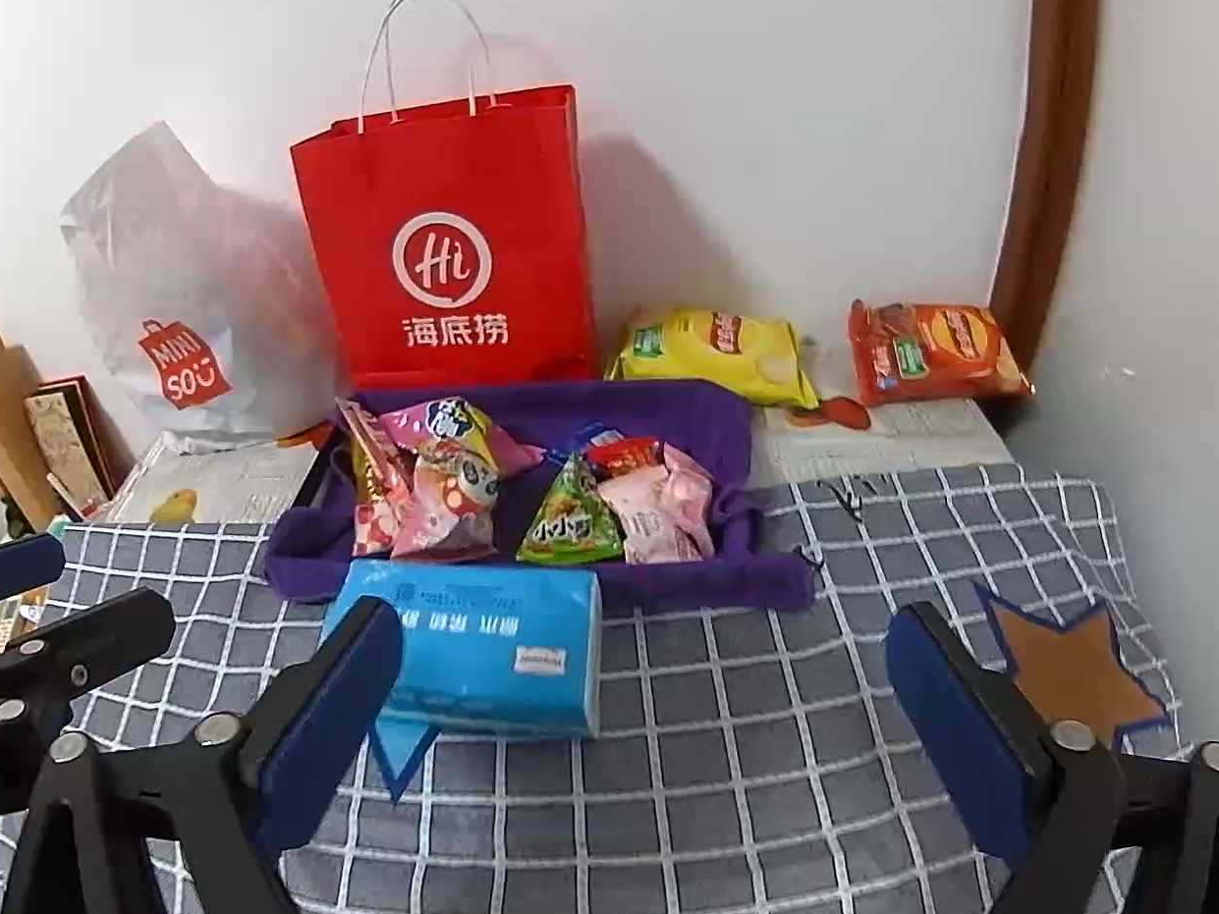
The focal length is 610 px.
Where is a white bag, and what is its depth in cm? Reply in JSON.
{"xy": [199, 291], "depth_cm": 39.3}
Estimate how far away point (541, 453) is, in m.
0.485
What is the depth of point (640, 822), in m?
0.268
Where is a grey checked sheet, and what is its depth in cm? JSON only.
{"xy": [756, 858], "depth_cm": 24.7}
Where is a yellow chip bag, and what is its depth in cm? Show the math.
Location: (750, 357)
Edge pixels: (627, 338), (800, 367)
Size in pixels = √((800 - 627)² + (367 - 338)²) = 175 px
Actual size ≈ 16.1 cm
Depth = focal length · actual size / size in pixels = 610 · 16.1 / 175 = 56.1 cm
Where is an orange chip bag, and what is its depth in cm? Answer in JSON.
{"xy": [909, 349], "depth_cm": 54.6}
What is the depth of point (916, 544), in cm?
40.7
